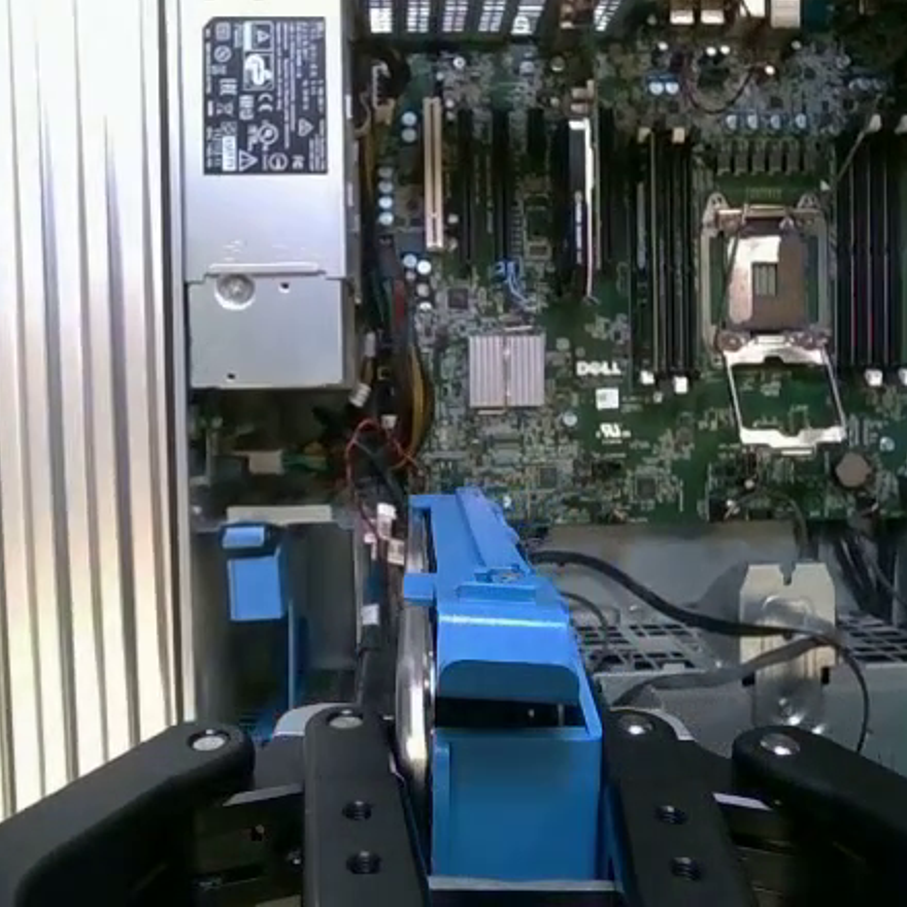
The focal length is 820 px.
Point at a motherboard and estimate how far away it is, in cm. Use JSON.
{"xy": [644, 238], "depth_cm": 48.7}
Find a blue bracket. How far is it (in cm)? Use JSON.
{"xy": [516, 782], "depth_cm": 9.6}
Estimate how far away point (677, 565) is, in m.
0.51
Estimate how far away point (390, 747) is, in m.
0.10
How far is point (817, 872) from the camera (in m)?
0.09
